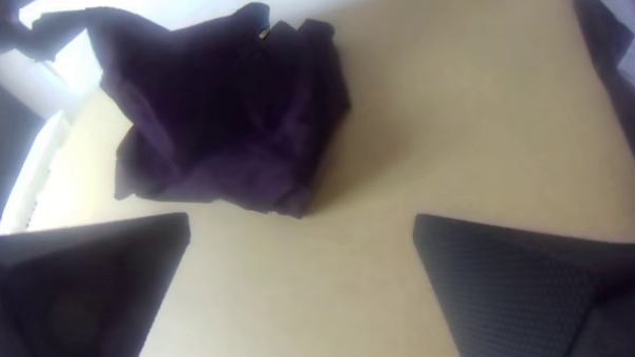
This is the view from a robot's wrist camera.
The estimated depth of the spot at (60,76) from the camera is 98.6 centimeters.
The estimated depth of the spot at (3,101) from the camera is 118.1 centimeters.
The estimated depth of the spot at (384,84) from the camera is 35.8 centimeters.
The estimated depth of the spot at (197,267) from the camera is 35.8 centimeters.
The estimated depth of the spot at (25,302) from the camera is 4.3 centimeters.
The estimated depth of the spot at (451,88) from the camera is 31.7 centimeters.
